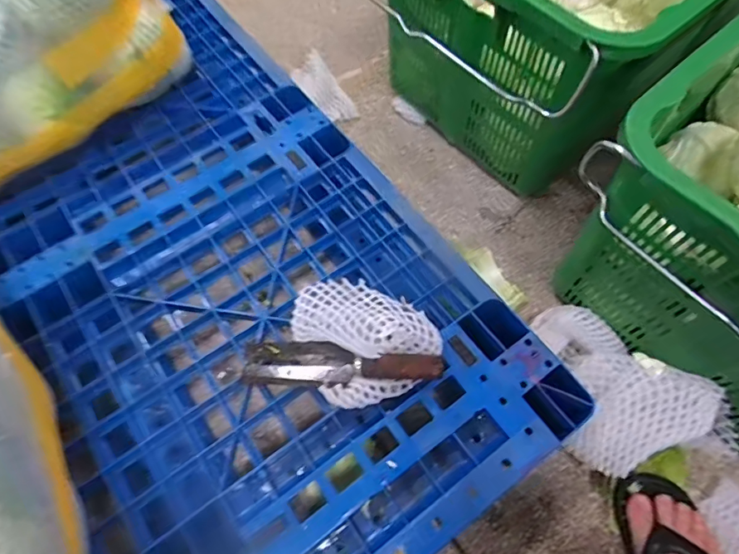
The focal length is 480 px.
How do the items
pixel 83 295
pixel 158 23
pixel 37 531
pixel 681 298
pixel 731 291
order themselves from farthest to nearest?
pixel 158 23, pixel 83 295, pixel 681 298, pixel 731 291, pixel 37 531

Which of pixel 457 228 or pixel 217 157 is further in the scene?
pixel 457 228

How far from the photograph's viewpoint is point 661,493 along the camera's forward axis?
2.071 feet

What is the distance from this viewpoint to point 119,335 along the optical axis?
63.0 centimetres

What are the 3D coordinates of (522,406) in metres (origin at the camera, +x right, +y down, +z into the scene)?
(0.181, 0.155, 0.575)

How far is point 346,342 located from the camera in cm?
56.2

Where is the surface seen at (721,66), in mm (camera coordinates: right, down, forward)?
(495, -296, 688)

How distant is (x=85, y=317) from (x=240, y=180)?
0.965 feet

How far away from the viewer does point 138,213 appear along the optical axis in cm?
70.8

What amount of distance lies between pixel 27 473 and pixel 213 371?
0.233 metres

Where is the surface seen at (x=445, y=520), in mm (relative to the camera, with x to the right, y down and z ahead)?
(84, 271, 534)

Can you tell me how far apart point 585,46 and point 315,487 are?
60.2cm

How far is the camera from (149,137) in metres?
0.786

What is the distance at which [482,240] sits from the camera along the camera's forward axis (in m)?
0.851

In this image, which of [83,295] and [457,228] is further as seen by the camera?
[457,228]

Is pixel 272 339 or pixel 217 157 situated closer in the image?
pixel 272 339

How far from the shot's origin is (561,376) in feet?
1.932

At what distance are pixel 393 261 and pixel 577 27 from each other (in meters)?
0.358

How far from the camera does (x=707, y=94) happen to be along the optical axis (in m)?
0.718

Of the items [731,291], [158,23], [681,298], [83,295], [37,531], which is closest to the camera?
[37,531]

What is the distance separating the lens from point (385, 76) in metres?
1.020

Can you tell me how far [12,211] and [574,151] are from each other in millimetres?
909

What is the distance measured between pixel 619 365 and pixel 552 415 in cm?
15.8
